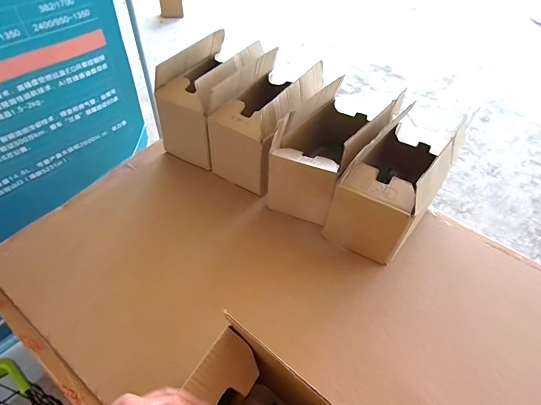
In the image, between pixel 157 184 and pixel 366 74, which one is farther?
pixel 366 74

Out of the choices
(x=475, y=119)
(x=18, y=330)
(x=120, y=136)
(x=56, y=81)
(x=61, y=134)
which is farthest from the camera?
(x=475, y=119)

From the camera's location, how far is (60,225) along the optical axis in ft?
2.22

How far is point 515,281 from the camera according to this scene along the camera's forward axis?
666mm

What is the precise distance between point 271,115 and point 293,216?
0.710 feet

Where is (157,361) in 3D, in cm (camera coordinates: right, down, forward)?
(-19.6, 27.7, 60.2)

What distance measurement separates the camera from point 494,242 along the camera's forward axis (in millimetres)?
701

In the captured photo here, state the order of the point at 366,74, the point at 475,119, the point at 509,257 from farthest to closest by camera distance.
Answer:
the point at 366,74 > the point at 475,119 > the point at 509,257

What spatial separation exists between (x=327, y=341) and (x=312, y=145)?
40.2 cm

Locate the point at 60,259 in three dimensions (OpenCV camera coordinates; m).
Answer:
(-0.384, 0.105, 0.638)

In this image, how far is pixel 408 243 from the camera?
0.70 meters

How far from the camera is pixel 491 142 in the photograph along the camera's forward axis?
6.930 ft

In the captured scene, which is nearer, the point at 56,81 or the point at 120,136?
the point at 56,81

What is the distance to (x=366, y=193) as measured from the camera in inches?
22.62

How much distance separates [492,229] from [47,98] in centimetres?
189.4

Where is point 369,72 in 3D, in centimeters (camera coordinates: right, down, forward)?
(72.1, -94.9, 252.8)

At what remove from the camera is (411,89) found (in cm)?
240.4

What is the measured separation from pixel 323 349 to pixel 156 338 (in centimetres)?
29.4

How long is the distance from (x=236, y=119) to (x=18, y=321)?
508mm

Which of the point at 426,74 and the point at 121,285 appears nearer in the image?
the point at 121,285

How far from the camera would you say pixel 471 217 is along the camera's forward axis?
1758 millimetres

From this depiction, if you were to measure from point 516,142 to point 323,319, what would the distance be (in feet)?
7.04

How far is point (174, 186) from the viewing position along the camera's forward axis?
2.519 feet
